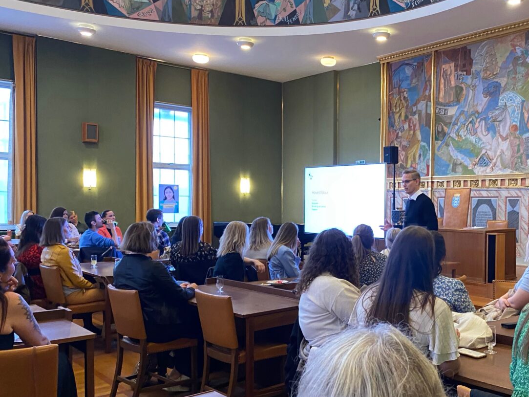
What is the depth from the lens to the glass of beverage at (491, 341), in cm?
292.5
